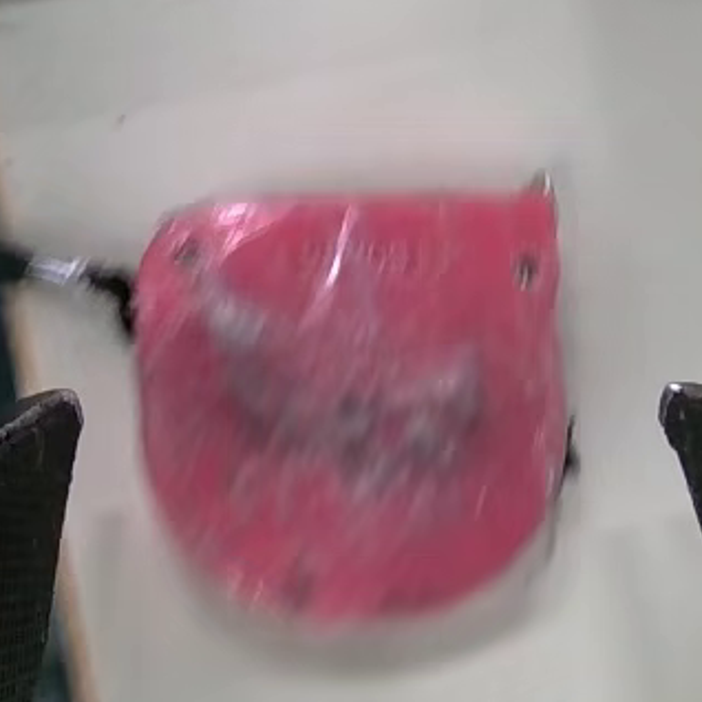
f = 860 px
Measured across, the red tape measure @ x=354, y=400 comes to 5.7 cm.
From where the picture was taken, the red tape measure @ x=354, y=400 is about 11.0 cm away.
